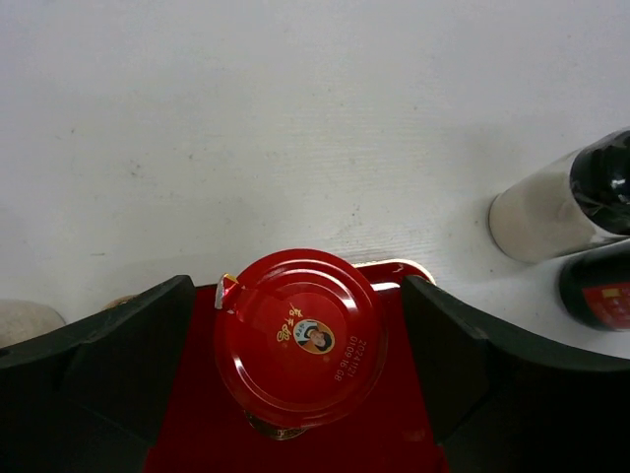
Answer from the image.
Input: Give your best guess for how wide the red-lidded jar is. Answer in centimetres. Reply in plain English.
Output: Just about 7 centimeters.
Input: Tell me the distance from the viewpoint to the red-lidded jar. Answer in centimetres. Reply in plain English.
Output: 14 centimeters.
